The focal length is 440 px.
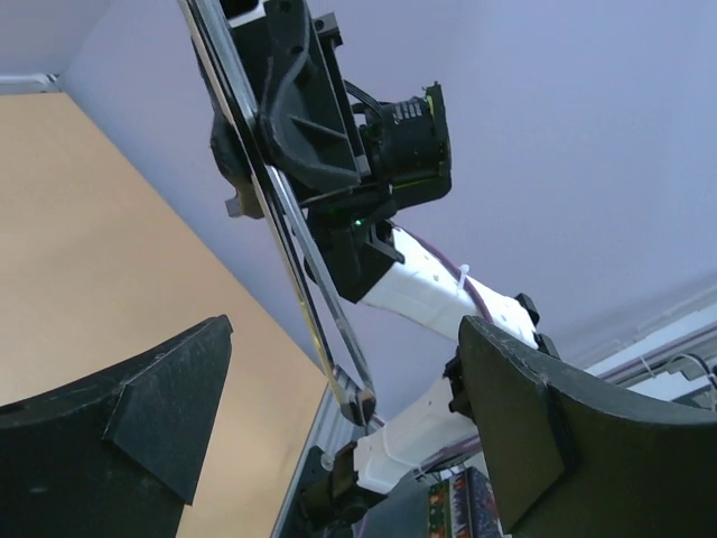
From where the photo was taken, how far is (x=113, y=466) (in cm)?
8.2

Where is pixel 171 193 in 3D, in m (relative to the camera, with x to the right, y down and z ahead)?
(-0.353, -0.153, 0.812)

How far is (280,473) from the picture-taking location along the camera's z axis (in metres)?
0.670

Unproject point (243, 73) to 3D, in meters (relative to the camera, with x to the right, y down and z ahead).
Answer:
(-0.042, -0.072, 0.154)

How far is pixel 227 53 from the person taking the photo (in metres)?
0.150

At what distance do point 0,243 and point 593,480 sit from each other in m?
0.652

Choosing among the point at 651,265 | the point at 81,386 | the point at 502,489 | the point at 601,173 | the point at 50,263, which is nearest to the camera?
the point at 81,386

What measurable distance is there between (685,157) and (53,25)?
1.003m

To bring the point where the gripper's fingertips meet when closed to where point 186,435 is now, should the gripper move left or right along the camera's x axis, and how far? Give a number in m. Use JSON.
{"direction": "left", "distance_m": 0.040}

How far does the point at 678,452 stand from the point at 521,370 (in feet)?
0.150

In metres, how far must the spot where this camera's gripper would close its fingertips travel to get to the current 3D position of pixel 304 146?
0.085

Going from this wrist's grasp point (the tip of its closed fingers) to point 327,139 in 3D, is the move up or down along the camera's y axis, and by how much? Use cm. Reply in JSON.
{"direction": "up", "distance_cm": 8.1}

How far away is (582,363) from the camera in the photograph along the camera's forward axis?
89.1 centimetres

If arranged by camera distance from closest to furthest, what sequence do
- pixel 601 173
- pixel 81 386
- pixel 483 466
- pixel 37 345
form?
pixel 81 386 < pixel 37 345 < pixel 601 173 < pixel 483 466

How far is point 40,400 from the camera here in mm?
79

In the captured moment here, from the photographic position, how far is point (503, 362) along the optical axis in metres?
0.106

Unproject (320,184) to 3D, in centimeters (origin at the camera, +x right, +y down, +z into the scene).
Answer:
(-1.8, -4.0, 19.4)

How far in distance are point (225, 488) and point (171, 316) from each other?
260mm

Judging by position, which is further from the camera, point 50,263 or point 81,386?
point 50,263

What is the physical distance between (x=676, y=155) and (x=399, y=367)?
61.5 cm

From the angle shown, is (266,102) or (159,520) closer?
(159,520)

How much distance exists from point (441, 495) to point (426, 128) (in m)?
0.868

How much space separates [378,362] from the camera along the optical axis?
91.2 centimetres

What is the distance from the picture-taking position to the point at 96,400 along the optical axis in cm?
7.8

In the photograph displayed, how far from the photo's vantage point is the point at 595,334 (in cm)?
86.7

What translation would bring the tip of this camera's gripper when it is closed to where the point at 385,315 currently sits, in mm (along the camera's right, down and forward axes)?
(53, 63, 713)

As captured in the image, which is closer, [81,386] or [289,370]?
[81,386]
